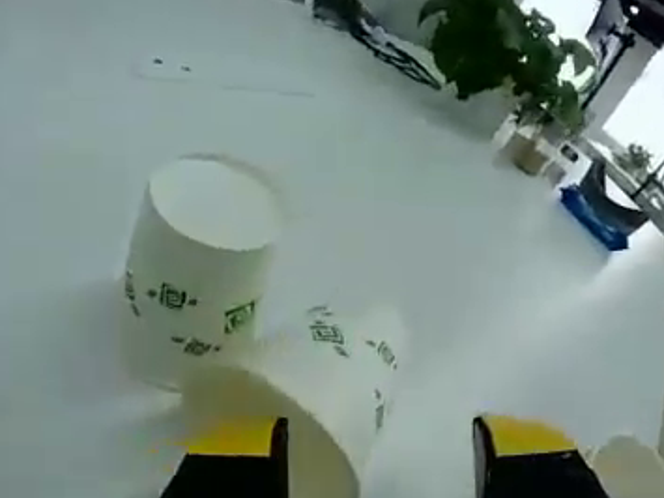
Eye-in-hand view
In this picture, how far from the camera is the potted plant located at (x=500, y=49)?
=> 58.2 cm
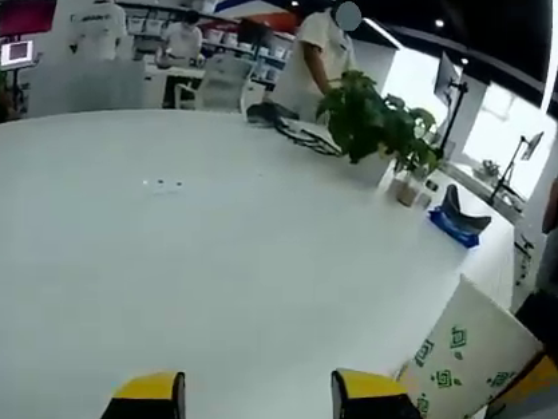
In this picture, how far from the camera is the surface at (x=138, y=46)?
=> 360.9 cm
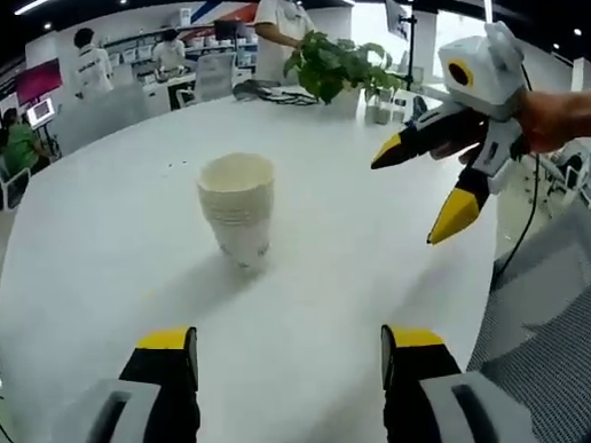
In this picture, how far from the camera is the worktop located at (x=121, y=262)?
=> 26.7 cm
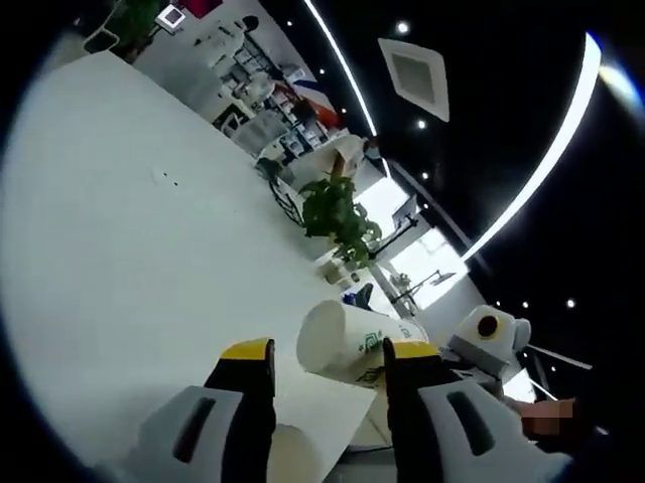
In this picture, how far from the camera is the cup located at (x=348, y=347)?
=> 11.7 cm
